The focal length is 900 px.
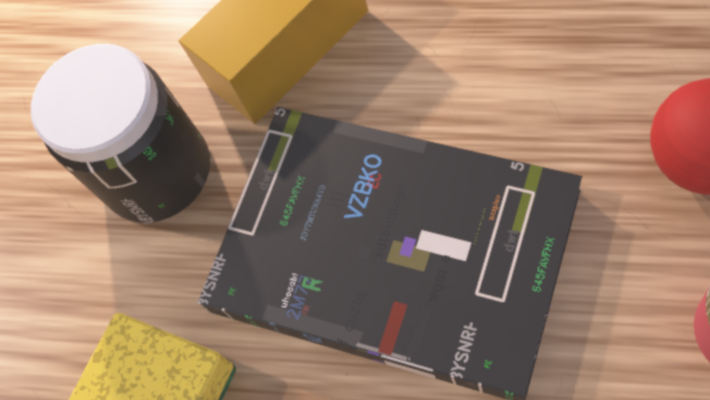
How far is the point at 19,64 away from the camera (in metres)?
0.672

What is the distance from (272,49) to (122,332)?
0.197m

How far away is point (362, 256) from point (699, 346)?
0.201m

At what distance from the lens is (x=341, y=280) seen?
1.768ft

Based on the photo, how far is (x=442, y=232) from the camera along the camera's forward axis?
1.770 feet

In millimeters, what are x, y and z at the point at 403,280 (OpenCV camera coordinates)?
(29, 48, 532)

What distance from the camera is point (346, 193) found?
561mm

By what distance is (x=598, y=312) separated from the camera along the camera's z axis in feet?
1.723

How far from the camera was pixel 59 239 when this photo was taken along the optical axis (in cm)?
60.8

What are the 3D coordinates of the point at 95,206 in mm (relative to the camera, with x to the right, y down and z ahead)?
(-174, 4, 613)

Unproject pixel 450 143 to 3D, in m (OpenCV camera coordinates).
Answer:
(0.062, -0.037, 0.585)

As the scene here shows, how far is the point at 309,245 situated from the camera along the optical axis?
551mm

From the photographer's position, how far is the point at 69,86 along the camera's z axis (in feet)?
1.723

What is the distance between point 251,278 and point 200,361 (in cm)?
5.9

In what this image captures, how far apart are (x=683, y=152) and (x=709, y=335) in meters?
0.102

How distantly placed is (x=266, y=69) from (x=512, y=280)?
0.209 metres

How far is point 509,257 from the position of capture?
526 mm
